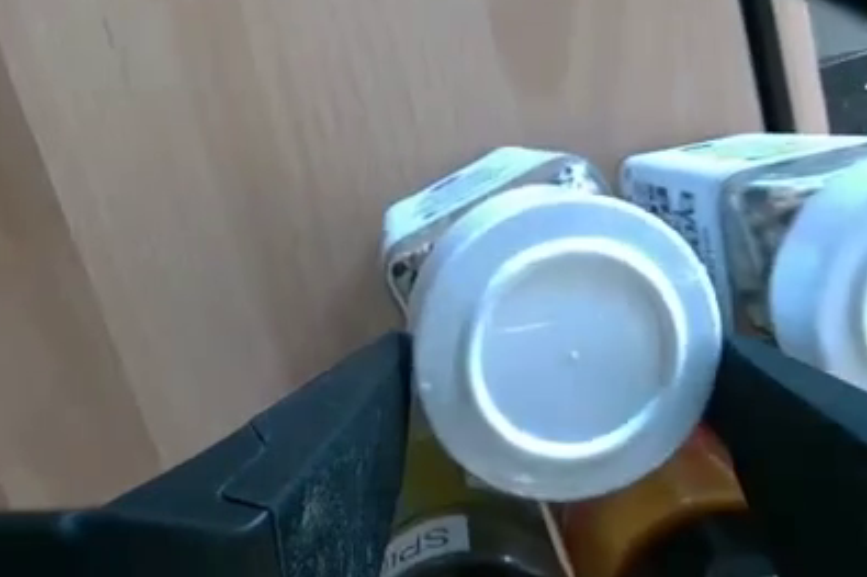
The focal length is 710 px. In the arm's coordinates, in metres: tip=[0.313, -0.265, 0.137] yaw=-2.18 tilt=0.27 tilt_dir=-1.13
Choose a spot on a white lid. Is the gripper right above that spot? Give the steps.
White lid: pixel (563, 303)
Going straight down, the gripper lands at: (569, 362)
Error right in the picture ~ -0.003 m
Error up in the picture ~ 0.011 m
Picture right, in the arm's axes = (cos(yaw), sin(yaw)) = (cos(-2.18), sin(-2.18)) = (-0.572, -0.820)
Picture up, in the arm's axes = (-sin(yaw), cos(yaw)) = (0.820, -0.572)
Move = error right * picture right + error up * picture up = -0.003 * (-0.572, -0.820) + 0.011 * (0.820, -0.572) = (0.011, -0.004) m
New position = tip + move = (0.313, -0.265) + (0.011, -0.004) = (0.324, -0.269) m
Length of the move = sqrt(0.011**2 + (-0.004)**2) = 0.012 m
Lined up (within 0.02 m)? 0.012 < 0.02, so yes
